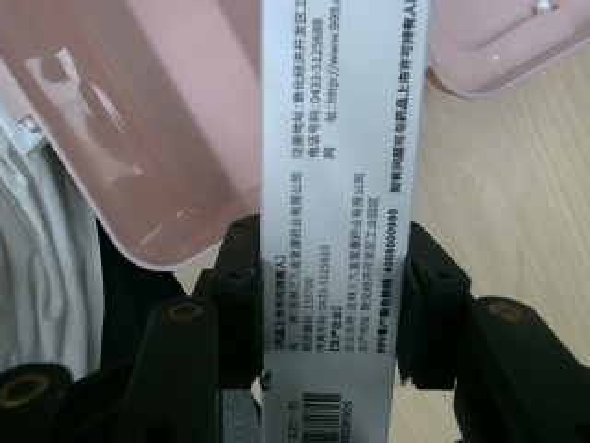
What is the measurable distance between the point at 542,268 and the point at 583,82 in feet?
0.49

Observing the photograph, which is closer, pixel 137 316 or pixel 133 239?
pixel 133 239

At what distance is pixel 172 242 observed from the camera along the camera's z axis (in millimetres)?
215

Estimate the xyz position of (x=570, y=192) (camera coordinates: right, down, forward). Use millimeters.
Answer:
(221, -23, 324)

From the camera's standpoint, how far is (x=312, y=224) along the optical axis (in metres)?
0.08

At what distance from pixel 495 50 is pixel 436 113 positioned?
0.11 metres

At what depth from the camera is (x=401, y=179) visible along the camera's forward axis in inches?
3.21

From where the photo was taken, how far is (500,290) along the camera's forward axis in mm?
340

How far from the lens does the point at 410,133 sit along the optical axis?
0.08 metres

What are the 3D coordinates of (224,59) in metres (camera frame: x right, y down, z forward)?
(-0.052, -0.118, 0.291)

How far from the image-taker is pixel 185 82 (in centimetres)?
29.2

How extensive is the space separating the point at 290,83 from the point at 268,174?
0.02 meters

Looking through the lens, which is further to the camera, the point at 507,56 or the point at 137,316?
the point at 137,316

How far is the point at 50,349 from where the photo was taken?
0.35 m

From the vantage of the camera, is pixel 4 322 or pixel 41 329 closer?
pixel 4 322

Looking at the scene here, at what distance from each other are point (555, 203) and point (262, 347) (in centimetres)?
32.4

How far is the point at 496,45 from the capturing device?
0.655ft

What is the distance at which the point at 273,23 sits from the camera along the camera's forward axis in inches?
2.93

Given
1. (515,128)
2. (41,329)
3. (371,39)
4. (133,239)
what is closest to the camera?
(371,39)

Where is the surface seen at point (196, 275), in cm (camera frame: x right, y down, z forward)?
(-8.0, 4.4, 32.4)

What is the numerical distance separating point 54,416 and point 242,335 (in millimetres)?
34

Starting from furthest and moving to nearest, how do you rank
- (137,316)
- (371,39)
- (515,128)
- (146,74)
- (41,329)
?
(137,316) → (41,329) → (515,128) → (146,74) → (371,39)

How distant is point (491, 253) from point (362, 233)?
0.29m
